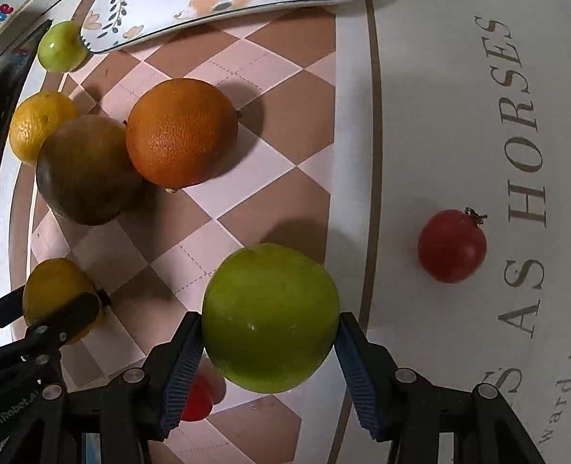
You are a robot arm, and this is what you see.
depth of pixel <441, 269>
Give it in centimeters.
10.9

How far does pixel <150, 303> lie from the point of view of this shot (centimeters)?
16.0

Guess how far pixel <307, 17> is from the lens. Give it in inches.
5.9

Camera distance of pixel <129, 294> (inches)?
6.5

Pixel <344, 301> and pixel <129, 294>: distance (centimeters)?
13.0

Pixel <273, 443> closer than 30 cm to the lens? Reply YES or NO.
YES

